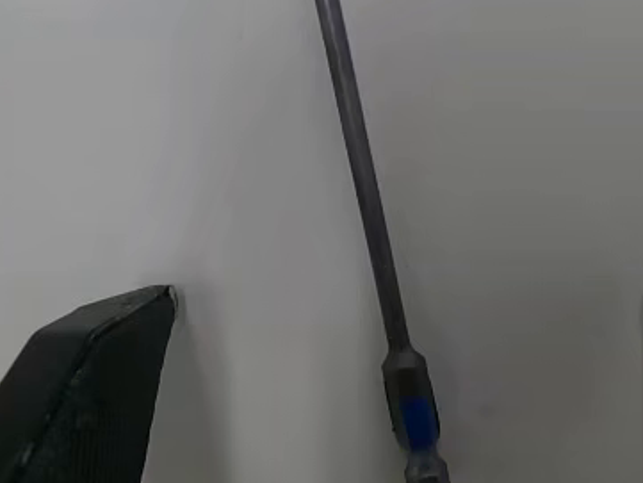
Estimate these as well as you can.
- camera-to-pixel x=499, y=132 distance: 101 mm
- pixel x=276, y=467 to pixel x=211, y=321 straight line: 25 mm
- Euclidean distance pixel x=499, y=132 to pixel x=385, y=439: 49 mm
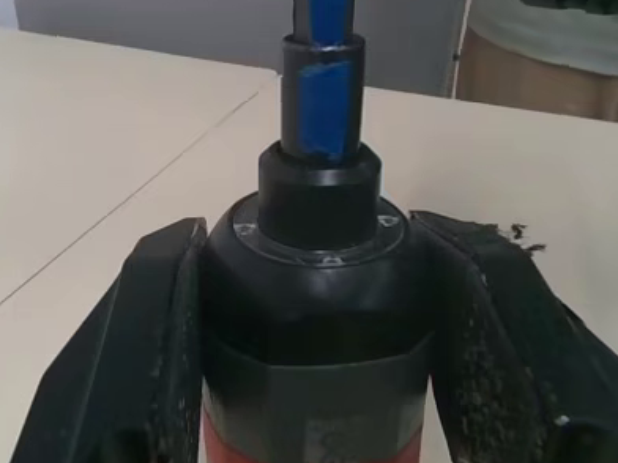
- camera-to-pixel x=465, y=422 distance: 79 mm
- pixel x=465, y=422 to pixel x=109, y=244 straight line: 275 mm
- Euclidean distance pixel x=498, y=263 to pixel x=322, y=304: 22 mm
